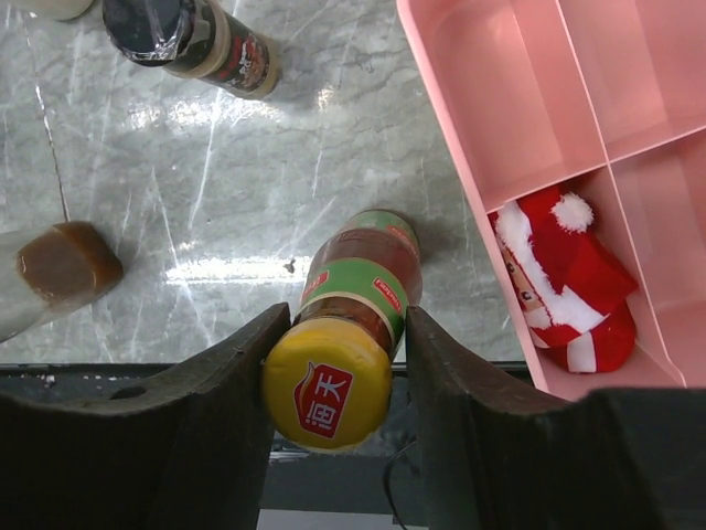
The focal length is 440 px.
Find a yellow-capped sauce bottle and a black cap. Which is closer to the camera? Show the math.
Yellow-capped sauce bottle: pixel (327, 374), depth ≈ 10.9 cm
Black cap: pixel (148, 30), depth ≈ 17.4 cm
Comparison: 10.9 < 17.4
Closer to the camera: yellow-capped sauce bottle
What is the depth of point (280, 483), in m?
0.341
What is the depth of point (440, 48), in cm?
25.2
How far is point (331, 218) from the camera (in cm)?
29.0
